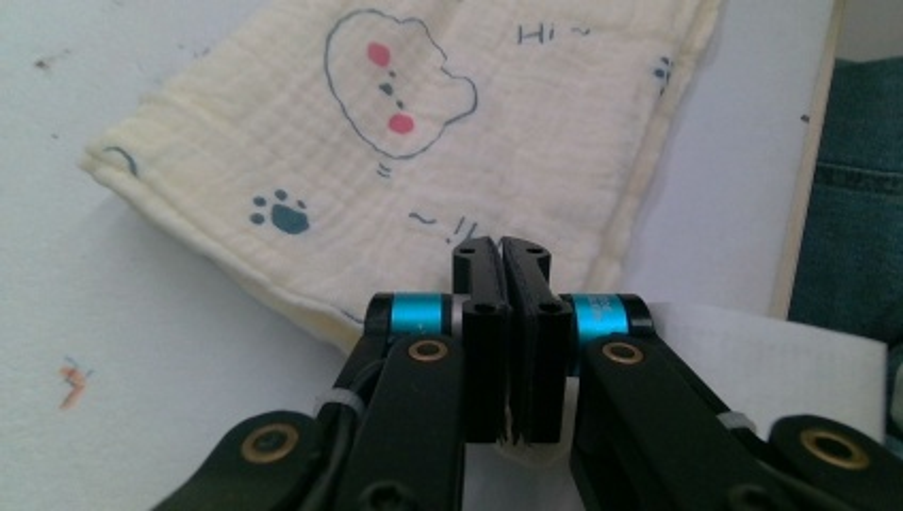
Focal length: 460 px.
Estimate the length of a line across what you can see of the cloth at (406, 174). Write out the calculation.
Physical size ≈ 15.7 cm
Edge pixels: (94, 174), (650, 174)
Apparent size = 650 - 94 = 556 px
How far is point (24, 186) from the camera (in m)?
0.147
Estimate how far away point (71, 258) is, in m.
0.133
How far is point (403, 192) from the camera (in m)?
0.137
